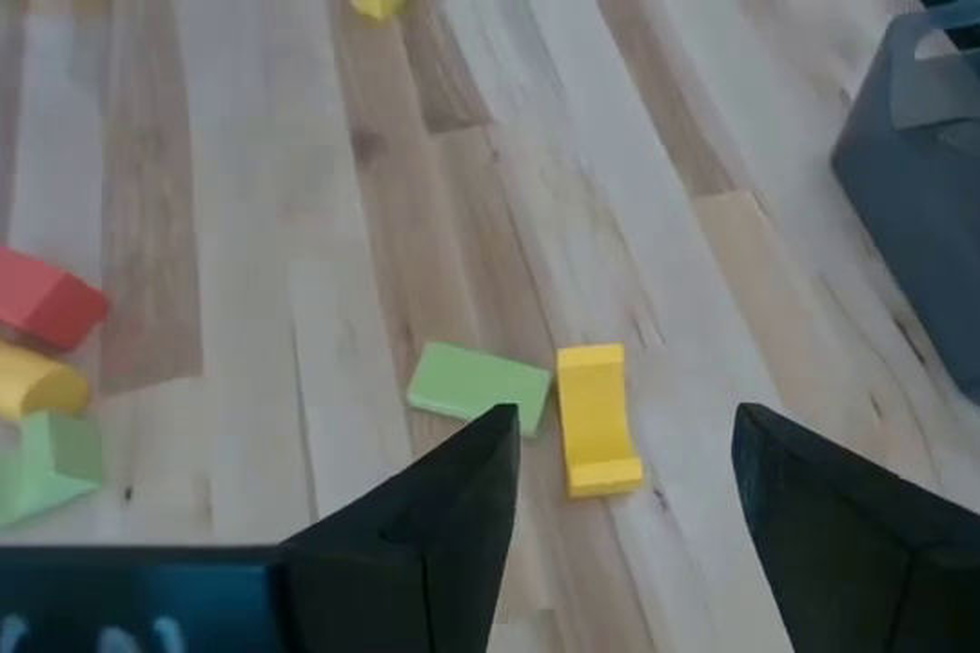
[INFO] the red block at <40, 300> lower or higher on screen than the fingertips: Higher
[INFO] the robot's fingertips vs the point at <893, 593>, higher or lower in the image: Higher
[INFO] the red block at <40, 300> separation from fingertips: 29 centimetres
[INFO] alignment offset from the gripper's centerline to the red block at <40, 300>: Left by 25 centimetres, then down by 2 centimetres
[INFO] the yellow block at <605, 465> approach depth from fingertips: 11 centimetres
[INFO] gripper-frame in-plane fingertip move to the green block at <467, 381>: Left by 6 centimetres, then down by 6 centimetres
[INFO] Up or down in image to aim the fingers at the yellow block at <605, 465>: Down
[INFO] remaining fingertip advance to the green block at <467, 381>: 15 centimetres
